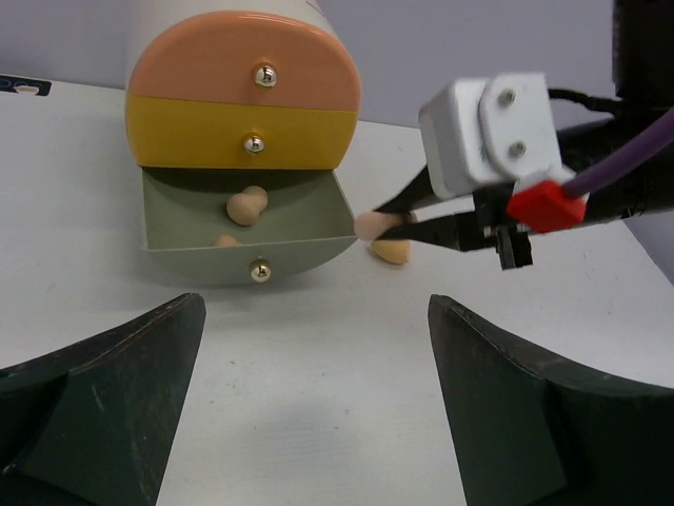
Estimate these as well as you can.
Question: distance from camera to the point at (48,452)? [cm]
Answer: about 7.0 cm

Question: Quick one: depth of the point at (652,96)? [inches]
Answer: about 7.5 in

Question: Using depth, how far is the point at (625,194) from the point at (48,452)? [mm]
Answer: about 246 mm

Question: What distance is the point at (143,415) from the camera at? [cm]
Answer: about 10.4 cm

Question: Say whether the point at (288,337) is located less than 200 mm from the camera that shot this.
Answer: no

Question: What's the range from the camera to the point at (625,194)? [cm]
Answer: about 20.4 cm

